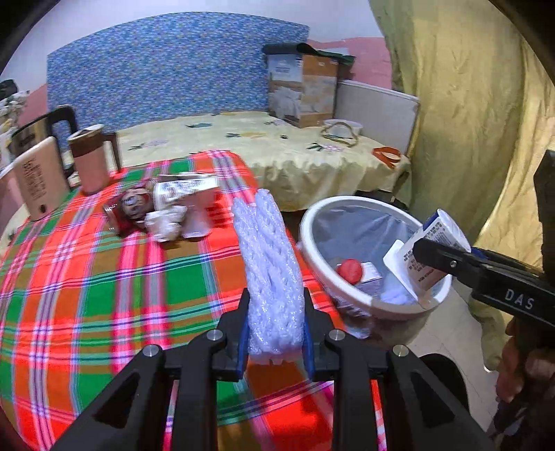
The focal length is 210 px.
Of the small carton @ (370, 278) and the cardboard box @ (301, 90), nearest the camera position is the small carton.
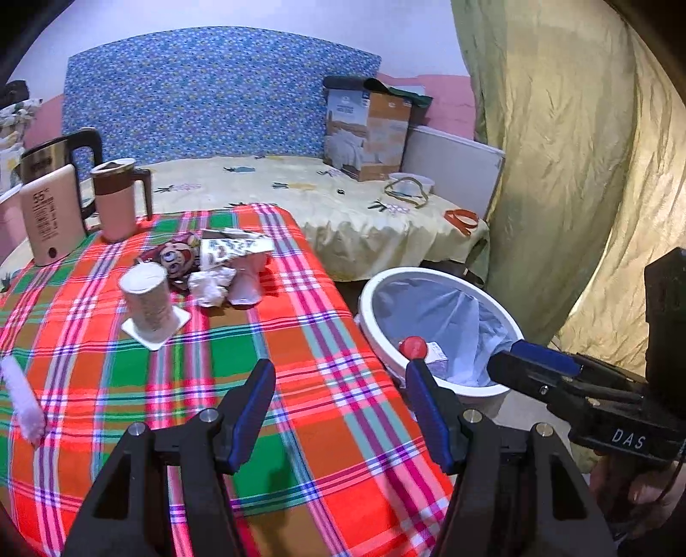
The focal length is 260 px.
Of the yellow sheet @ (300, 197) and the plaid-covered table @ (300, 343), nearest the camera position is the plaid-covered table.
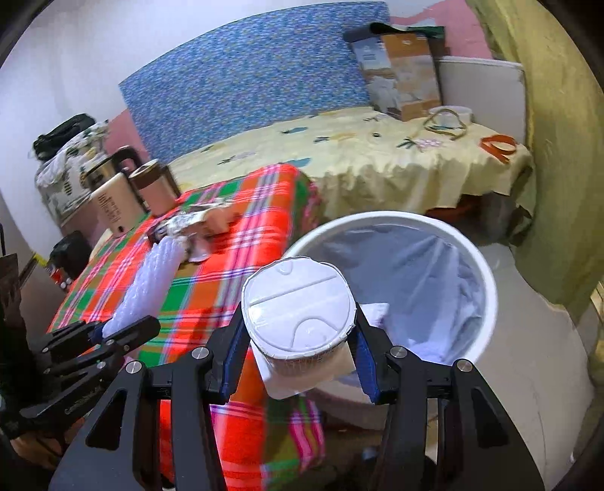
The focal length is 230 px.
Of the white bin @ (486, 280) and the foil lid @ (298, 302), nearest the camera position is the foil lid.
